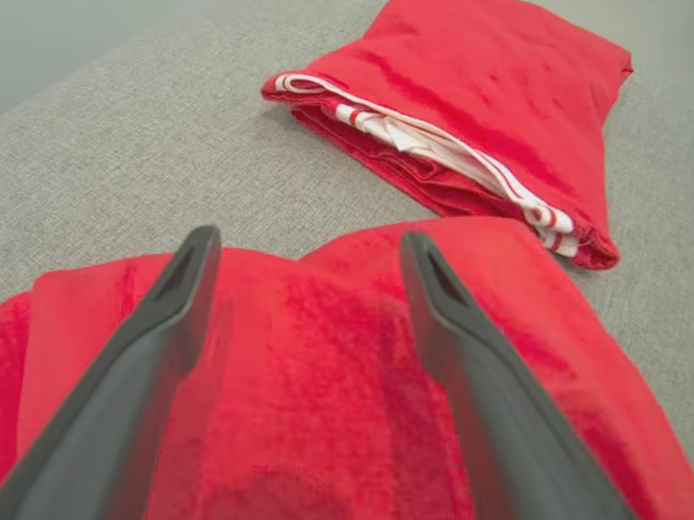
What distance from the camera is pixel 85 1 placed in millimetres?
471

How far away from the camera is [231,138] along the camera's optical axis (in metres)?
0.23

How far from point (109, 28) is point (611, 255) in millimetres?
590

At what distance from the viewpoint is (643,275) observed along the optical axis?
243mm

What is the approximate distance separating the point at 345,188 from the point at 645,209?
17.3 centimetres

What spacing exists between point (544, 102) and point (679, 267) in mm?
112

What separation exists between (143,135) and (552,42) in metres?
0.25

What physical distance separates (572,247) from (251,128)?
0.17m

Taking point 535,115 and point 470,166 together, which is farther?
point 535,115

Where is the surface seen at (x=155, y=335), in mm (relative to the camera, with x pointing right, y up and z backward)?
(-31, -12, -72)

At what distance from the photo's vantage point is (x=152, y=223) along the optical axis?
0.20 m

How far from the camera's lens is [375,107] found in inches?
8.47

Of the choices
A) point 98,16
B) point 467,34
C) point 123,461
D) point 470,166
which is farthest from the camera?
point 98,16

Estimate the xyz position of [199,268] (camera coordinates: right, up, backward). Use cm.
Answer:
(-2.9, -0.2, -8.7)

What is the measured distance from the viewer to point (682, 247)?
0.26 metres

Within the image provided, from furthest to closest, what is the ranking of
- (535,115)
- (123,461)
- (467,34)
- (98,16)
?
1. (98,16)
2. (467,34)
3. (535,115)
4. (123,461)

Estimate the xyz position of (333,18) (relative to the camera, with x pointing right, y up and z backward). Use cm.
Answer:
(-0.9, 17.4, -31.1)

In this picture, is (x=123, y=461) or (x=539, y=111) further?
(x=539, y=111)

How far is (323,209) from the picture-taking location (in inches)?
8.55

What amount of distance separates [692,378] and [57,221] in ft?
0.98

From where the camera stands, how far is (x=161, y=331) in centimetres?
7.3

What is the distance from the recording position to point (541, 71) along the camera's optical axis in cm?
26.6

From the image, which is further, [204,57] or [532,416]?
[204,57]
